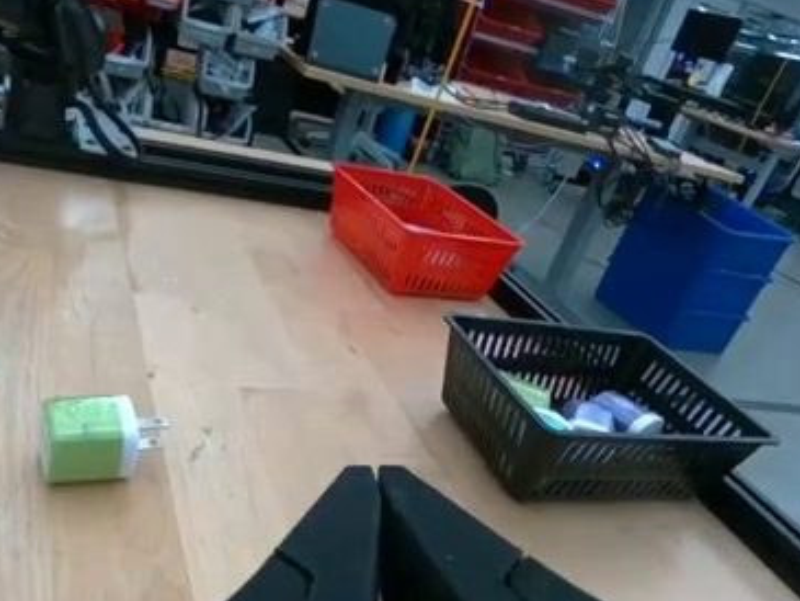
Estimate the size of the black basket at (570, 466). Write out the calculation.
True size: about 16.6 cm
Edge pixels: (446, 404), (761, 427)
Size in pixels = sqrt((761 - 446)^2 + (427 - 404)^2) = 316 px
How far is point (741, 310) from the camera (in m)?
2.723
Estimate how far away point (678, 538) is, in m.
0.362
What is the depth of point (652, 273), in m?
2.773
